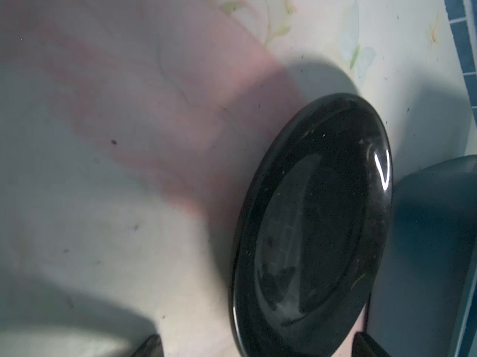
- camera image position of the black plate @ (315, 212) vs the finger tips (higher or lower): Higher.
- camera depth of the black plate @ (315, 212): 13.9 cm.
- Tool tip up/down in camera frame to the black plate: Up.
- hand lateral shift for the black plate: Right: 3.5 cm.
